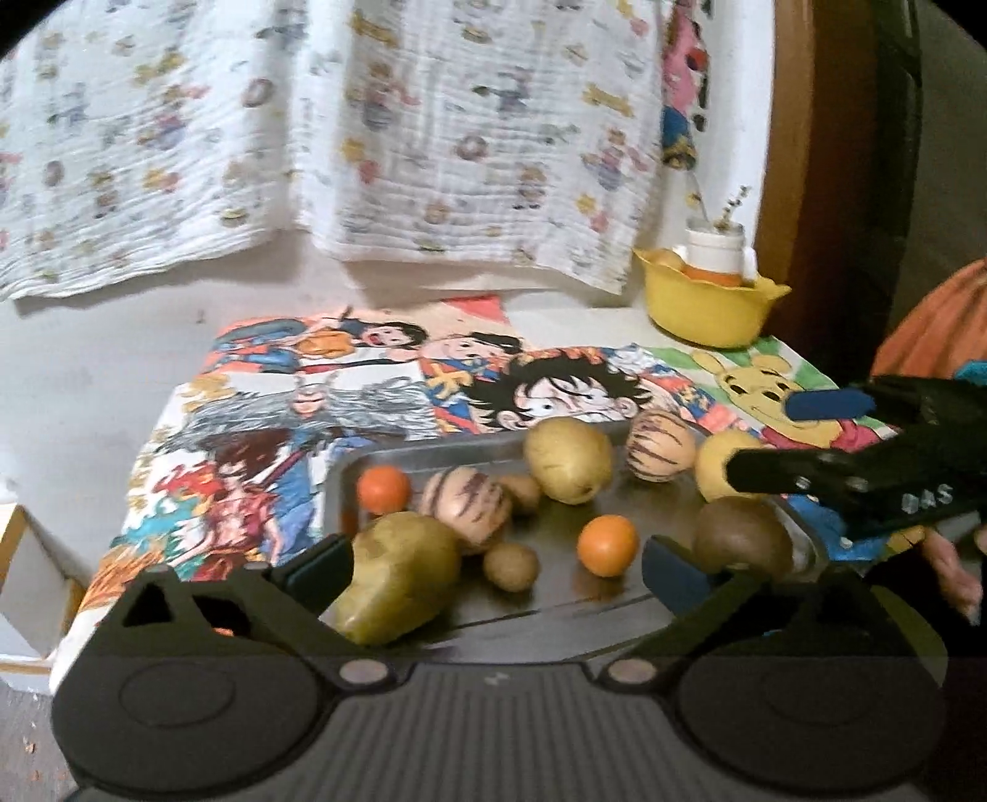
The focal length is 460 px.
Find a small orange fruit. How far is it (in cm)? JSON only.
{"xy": [608, 541], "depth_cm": 23.6}
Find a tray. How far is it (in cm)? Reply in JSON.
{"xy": [574, 614], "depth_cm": 23.0}
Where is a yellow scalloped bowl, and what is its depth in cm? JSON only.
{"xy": [704, 313], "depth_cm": 51.8}
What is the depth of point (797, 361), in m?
0.538
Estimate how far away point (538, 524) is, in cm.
28.6
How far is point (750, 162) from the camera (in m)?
0.561
